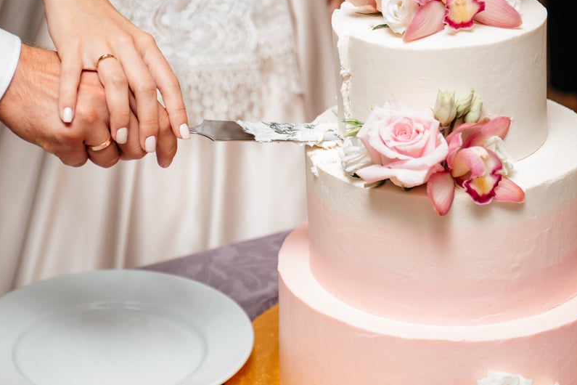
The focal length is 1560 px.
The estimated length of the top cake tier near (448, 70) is 155 mm.
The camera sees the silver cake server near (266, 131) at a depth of 1247 mm.
